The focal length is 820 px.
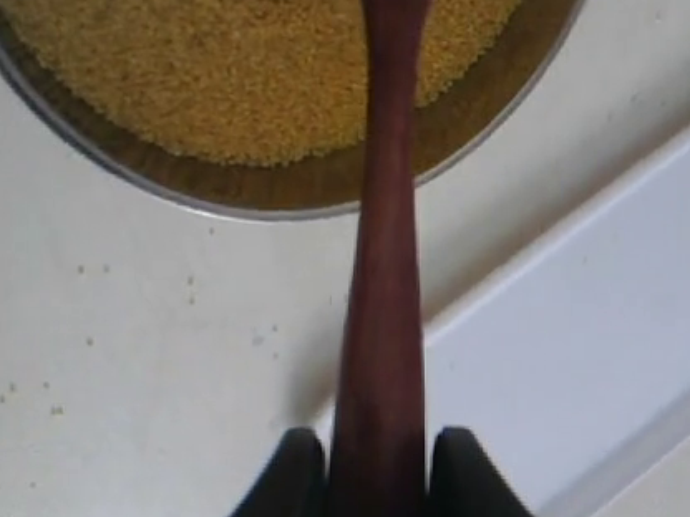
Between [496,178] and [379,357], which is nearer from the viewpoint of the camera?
[379,357]

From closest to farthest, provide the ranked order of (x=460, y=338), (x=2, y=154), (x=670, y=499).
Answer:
1. (x=2, y=154)
2. (x=460, y=338)
3. (x=670, y=499)

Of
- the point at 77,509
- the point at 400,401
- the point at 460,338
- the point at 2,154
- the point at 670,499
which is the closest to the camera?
the point at 400,401

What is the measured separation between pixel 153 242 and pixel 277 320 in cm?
5.6

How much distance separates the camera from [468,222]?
304 mm

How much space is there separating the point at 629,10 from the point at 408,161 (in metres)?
0.217

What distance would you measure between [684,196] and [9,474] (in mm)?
287

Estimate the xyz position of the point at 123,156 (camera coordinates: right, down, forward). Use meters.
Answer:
(-0.044, -0.020, 0.166)

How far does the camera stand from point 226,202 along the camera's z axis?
179 mm

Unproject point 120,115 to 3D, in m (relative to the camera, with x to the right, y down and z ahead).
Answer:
(-0.048, -0.031, 0.179)

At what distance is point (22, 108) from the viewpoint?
0.702 feet

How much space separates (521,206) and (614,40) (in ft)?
0.224

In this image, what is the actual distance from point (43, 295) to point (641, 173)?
0.227 metres

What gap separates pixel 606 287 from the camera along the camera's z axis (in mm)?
359

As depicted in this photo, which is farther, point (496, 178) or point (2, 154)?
point (496, 178)

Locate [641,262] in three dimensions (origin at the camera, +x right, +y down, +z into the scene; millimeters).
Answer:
(133, 2, 362)

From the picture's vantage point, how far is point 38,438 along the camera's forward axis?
263 millimetres

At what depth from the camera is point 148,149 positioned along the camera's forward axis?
0.589ft

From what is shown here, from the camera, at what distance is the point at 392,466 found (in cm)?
10.1

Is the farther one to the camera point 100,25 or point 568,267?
point 568,267

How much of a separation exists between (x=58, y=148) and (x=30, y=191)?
0.014 metres

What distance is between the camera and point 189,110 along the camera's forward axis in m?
0.185

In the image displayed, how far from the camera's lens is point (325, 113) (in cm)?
20.2
